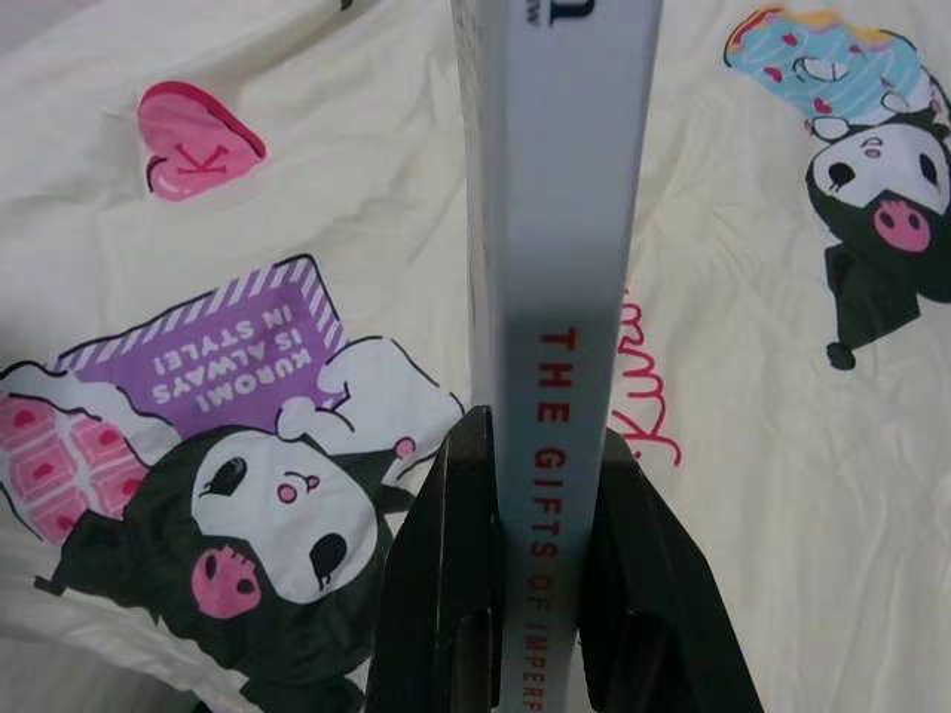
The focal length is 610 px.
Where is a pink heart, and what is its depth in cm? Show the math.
Pixel: (202, 147)
Edge pixels: (173, 82), (214, 186)
Apparent span = √((214 − 173)² + (186 − 82)²) = 112 px
Actual span ≈ 6.4 cm
Distance from the camera = focal length × actual span / apparent span = 610 × 6.4 / 112 = 34.9 cm
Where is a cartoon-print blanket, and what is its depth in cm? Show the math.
Pixel: (210, 456)
Edge pixels: (154, 618), (276, 264)
Apparent span = √((276 − 154)² + (618 − 264)²) = 374 px
Actual span ≈ 19.3 cm
Distance from the camera = focal length × actual span / apparent span = 610 × 19.3 / 374 = 31.5 cm
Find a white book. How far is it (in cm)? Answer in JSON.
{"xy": [553, 70], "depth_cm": 5.1}
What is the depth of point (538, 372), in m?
0.06
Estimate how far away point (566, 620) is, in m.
0.08
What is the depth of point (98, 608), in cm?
31.2
